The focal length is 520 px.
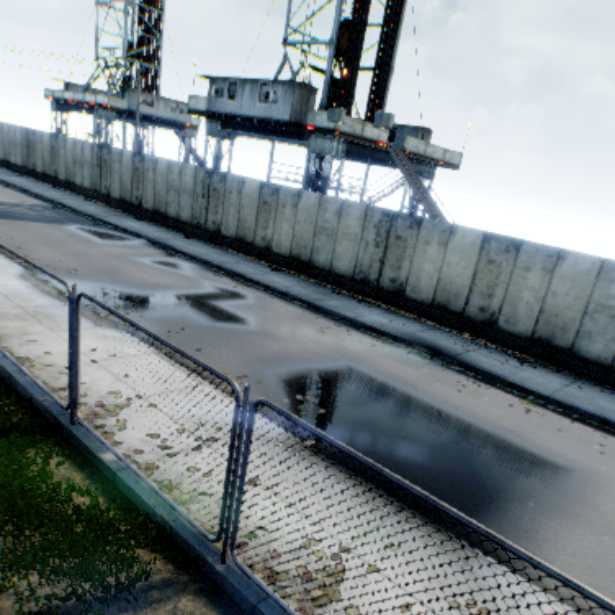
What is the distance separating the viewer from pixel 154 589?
533 centimetres

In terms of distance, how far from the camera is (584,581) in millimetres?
6596

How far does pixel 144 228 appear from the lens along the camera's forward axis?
91.6 feet

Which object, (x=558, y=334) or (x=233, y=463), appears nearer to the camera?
(x=233, y=463)

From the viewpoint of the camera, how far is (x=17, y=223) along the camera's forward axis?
24.2m

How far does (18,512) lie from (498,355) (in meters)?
13.7

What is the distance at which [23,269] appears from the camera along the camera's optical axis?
16.2m

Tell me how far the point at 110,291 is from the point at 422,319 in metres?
10.5

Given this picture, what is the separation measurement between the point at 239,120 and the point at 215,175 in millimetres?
5698

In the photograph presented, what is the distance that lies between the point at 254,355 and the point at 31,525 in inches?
292

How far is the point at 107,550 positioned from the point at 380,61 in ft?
109

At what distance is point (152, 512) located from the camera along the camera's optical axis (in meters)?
6.38

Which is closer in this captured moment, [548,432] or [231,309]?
[548,432]

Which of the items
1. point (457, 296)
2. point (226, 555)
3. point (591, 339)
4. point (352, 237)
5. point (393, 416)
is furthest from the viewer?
point (352, 237)

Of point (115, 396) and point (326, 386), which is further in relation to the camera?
point (326, 386)

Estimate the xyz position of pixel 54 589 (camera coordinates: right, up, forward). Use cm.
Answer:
(-262, -292, 513)

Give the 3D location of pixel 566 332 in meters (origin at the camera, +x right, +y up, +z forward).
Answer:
(7.83, -0.82, 15.68)

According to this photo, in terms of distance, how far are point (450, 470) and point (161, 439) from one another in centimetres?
500

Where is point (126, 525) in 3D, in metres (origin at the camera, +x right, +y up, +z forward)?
(-2.23, -2.69, 6.19)

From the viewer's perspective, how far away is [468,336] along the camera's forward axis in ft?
58.4

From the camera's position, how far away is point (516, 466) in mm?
9501

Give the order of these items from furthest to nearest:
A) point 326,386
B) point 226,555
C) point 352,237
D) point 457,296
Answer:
1. point 352,237
2. point 457,296
3. point 326,386
4. point 226,555

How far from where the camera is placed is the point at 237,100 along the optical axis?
30382 millimetres
